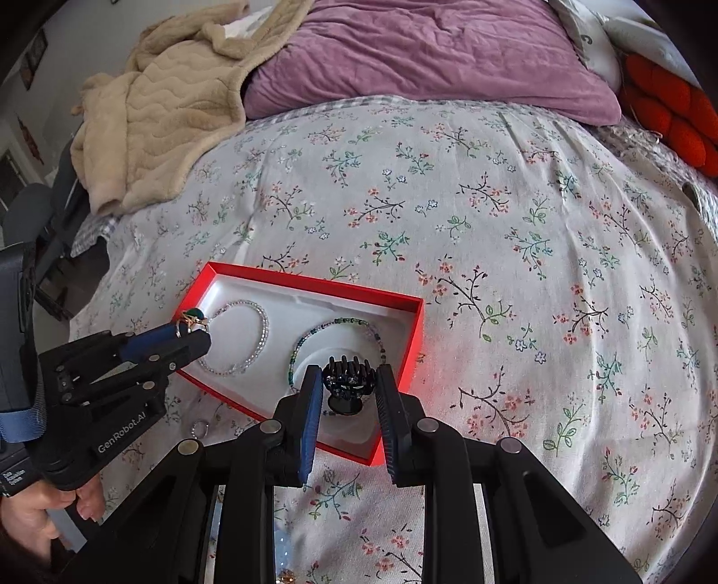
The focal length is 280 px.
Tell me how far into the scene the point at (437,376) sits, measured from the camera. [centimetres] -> about 17.8cm
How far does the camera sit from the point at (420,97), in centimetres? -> about 38.7cm
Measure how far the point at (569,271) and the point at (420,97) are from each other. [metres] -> about 0.408m
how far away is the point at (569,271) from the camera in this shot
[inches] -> about 7.1in
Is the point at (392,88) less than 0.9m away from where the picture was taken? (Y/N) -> Y
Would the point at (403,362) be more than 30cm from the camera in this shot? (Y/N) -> N
